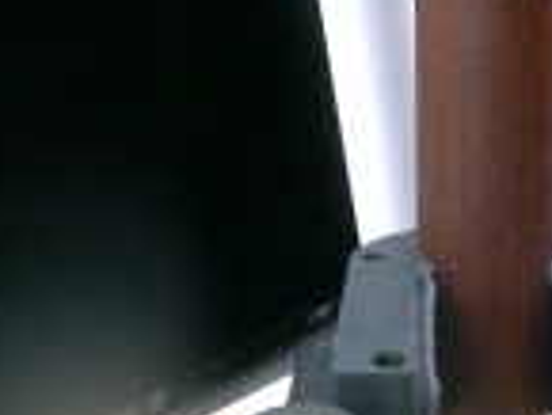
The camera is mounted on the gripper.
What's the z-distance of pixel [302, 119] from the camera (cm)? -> I'd say 150.5 cm.
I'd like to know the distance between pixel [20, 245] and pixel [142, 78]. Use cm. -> My estimate is 31.4 cm.
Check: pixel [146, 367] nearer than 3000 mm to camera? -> Yes
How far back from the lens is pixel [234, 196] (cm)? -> Its depth is about 148.4 cm.
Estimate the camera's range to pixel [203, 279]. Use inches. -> About 59.1 in.
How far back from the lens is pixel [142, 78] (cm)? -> It's roughly 133.8 cm from the lens.
